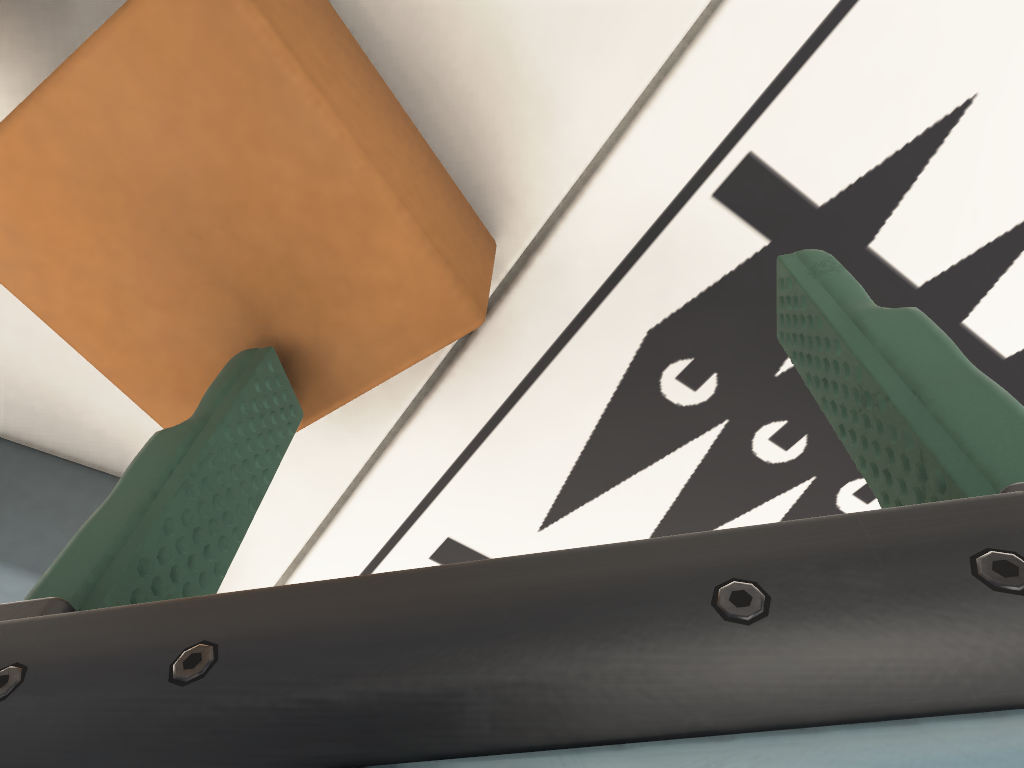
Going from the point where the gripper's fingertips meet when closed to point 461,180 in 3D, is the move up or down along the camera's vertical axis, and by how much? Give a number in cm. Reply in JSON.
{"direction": "up", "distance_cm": 4.6}

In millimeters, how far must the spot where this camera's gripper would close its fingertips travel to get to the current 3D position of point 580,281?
57

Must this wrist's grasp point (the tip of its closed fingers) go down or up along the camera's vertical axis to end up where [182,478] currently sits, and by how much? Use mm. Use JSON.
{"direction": "down", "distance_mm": 26}

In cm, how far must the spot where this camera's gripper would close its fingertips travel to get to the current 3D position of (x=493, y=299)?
6.1

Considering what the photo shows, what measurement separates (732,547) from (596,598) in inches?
0.53

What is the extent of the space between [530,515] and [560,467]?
0.084 ft

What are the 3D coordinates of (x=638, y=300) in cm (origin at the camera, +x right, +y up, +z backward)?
(3.8, 2.5, -20.5)

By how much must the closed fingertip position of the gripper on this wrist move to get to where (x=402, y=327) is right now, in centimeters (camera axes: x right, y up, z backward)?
(-2.7, 0.3, -0.4)

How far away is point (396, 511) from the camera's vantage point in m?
0.26

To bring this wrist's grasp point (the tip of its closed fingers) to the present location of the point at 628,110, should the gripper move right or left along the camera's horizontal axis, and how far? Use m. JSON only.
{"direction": "right", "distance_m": 0.028}

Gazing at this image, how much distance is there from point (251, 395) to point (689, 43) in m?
0.14

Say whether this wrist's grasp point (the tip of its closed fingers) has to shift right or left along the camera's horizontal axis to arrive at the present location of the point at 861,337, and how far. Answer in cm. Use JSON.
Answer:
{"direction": "right", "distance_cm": 5.4}

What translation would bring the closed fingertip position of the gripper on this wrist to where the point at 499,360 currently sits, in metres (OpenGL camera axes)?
(-0.006, -0.002, -0.066)

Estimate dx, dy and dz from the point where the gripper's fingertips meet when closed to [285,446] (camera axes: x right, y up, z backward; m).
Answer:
(-0.053, -0.024, 0.000)

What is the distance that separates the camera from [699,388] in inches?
8.70

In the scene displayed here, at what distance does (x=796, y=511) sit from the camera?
248 millimetres

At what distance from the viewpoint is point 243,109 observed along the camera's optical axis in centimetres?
13.2

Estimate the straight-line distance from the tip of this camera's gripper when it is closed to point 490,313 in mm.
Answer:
59

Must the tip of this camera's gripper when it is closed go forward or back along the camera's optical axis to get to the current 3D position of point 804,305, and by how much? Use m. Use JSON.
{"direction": "back", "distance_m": 0.027}

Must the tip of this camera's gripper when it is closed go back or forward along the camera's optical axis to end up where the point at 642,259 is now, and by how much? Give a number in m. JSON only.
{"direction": "forward", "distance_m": 0.045}
